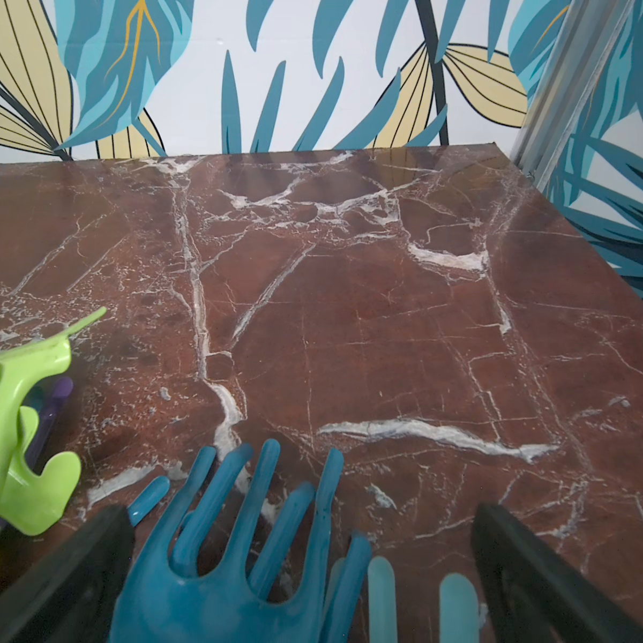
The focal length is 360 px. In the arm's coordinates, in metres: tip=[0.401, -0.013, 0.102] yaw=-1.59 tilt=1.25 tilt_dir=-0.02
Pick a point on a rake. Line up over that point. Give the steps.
Rake: pixel (234, 568)
Going straight down, the gripper lands at: (299, 585)
Error right in the image ≈ -0.026 m
Error up in the image ≈ 0.004 m
Image right, in the arm's axes = (cos(yaw), sin(yaw)) = (cos(-1.59), sin(-1.59)) = (-0.019, -1.000)
Image up, in the arm's axes = (-sin(yaw), cos(yaw)) = (1.000, -0.019)
Move = error right · image right + error up · image up = -0.026 · (-0.019, -1.000) + 0.004 · (1.000, -0.019) = (0.004, 0.026) m
Goal = tip + move = (0.401, -0.013) + (0.004, 0.026) = (0.405, 0.013) m
Distance to move = √(0.004² + 0.026²) = 0.026 m
Already lined up (within 0.02 m)? 0.026 ≥ 0.02, so no
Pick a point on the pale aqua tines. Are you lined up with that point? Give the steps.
Pale aqua tines: pixel (379, 580)
Going straight down, the gripper lands at: (299, 585)
Error right in the image ≈ 0.035 m
Error up in the image ≈ 0.005 m
Image right, in the arm's axes = (cos(yaw), sin(yaw)) = (cos(-1.59), sin(-1.59)) = (-0.019, -1.000)
Image up, in the arm's axes = (-sin(yaw), cos(yaw)) = (1.000, -0.019)
Move = error right · image right + error up · image up = 0.035 · (-0.019, -1.000) + 0.005 · (1.000, -0.019) = (0.004, -0.035) m
Goal = tip + move = (0.401, -0.013) + (0.004, -0.035) = (0.405, -0.048) m
Distance to move = √(0.004² + (-0.035)²) = 0.035 m
Lined up (within 0.02 m)? 0.035 ≥ 0.02, so no
